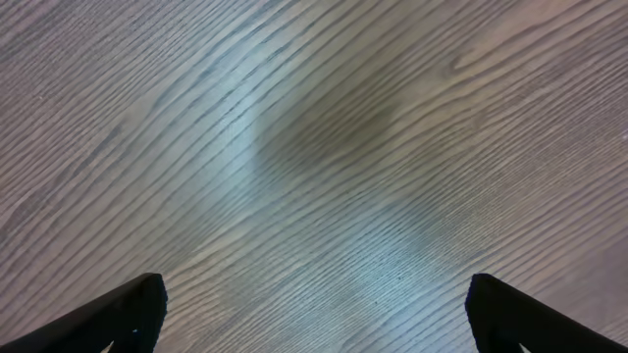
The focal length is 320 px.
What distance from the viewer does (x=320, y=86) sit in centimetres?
25.5

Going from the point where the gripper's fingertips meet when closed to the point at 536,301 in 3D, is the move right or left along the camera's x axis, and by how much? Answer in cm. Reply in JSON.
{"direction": "right", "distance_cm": 5.2}

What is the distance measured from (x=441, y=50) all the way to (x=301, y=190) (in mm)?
161

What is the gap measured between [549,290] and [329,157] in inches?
10.35

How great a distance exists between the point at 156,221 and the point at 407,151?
0.225m

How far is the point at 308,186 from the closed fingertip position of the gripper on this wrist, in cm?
18.2

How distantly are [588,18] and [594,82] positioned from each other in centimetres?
5.3

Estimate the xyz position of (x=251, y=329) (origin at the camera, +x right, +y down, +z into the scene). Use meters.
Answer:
(-0.058, 0.150, 0.307)

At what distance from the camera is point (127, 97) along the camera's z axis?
9.82 inches

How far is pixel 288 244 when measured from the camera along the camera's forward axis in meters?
0.287

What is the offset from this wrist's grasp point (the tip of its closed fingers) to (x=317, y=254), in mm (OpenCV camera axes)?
(6, 38, 197)

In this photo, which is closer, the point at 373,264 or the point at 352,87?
the point at 352,87

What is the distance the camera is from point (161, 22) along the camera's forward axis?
0.238 m

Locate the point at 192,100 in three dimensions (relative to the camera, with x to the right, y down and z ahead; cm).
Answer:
(-9.4, -5.9, 25.3)

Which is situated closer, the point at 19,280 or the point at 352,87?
the point at 352,87

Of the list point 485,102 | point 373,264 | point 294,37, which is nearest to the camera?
point 294,37

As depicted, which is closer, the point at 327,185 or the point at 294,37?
the point at 294,37

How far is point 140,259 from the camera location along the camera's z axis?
28.4cm

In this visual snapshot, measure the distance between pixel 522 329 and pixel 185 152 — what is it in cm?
25.0

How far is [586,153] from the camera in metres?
0.282

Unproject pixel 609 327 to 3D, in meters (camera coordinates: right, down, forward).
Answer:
(0.313, 0.159, 0.332)

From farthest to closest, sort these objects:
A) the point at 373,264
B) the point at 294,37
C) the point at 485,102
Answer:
the point at 373,264 → the point at 485,102 → the point at 294,37

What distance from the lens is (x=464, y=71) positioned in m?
0.258

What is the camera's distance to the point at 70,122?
252 millimetres

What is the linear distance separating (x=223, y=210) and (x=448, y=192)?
0.656 feet

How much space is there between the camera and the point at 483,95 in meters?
0.264

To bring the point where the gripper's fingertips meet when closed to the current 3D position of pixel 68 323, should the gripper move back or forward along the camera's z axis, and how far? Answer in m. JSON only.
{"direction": "back", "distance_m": 0.032}
